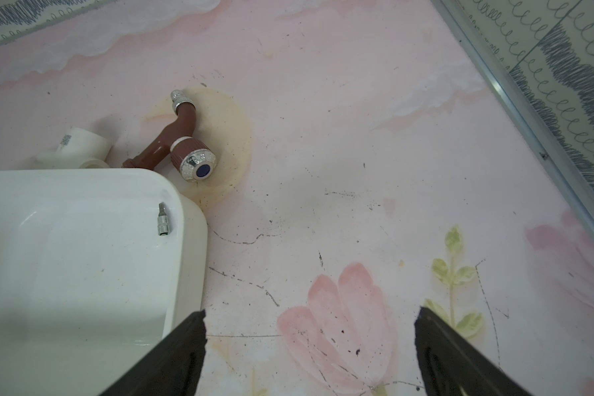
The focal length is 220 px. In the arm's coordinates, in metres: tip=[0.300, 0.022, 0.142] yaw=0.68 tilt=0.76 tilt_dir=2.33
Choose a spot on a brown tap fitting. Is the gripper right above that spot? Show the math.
Brown tap fitting: pixel (192, 156)
Going straight down, the gripper lands at: (318, 291)
Gap right in the image ≈ -0.122 m
Gap up in the image ≈ 0.117 m
Image right, in the arm's axes = (cos(yaw), sin(yaw)) = (cos(0.68), sin(0.68)) = (0.778, 0.629)
Image up, in the arm's axes = (-sin(yaw), cos(yaw)) = (-0.629, 0.778)
Move = gap right · image right + gap up · image up = -0.122 · (0.778, 0.629) + 0.117 · (-0.629, 0.778) = (-0.169, 0.014) m
Goal = tip + move = (0.300, 0.022) + (-0.169, 0.014) = (0.131, 0.036) m
Length of the move = √((-0.169)² + 0.014²) = 0.170 m
Lined up (within 0.02 m)? 0.170 ≥ 0.02, so no
